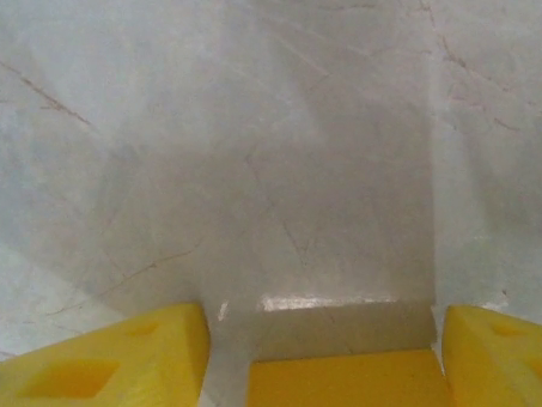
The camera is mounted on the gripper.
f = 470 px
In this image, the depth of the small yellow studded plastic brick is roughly 3.4 in.
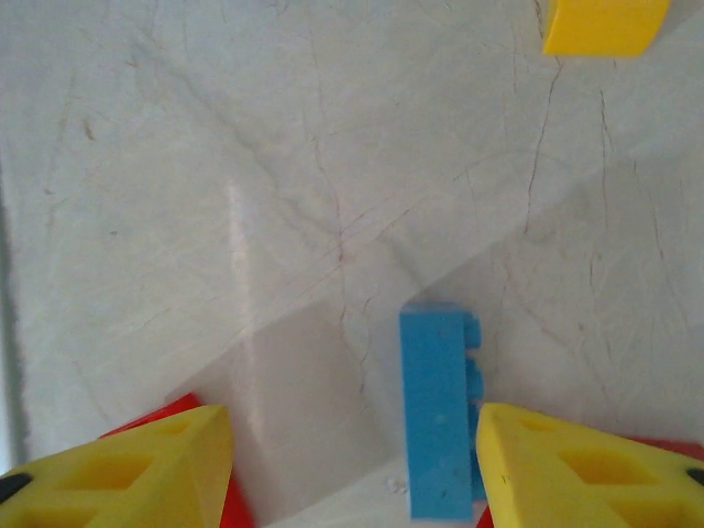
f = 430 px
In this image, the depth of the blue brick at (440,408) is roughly 5.1 in.
